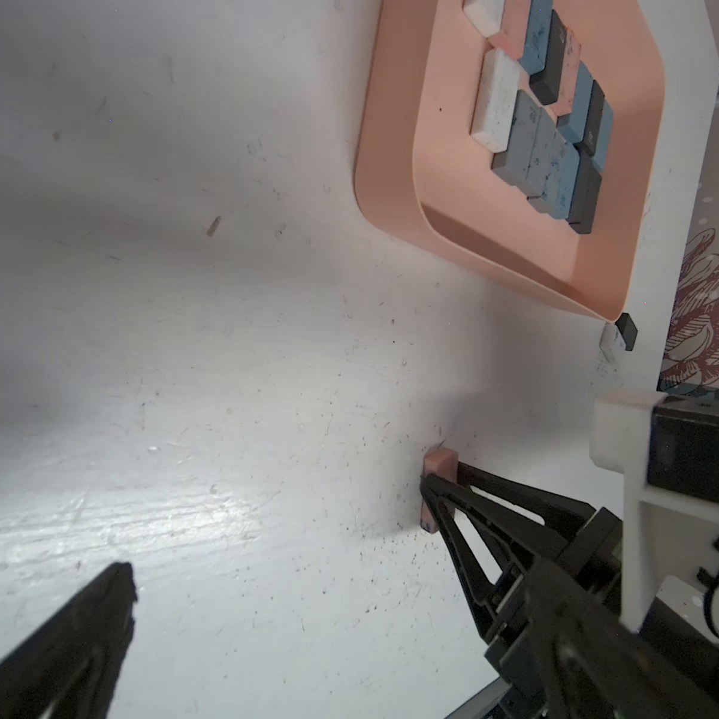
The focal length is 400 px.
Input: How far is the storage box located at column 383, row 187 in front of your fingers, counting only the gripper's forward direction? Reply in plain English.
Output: Only counting the approach direction, the storage box located at column 383, row 187 is forward of the fingertip plane by 119 mm.
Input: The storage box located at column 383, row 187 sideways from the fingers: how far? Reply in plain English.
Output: To be in line with the storage box located at column 383, row 187, the fingertips should slide 23 mm right.
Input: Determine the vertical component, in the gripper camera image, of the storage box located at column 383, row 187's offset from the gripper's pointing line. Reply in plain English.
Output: In the gripper frame, the vertical correction needed to align with the storage box located at column 383, row 187 is 69 mm up.
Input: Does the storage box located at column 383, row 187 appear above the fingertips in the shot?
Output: Yes.
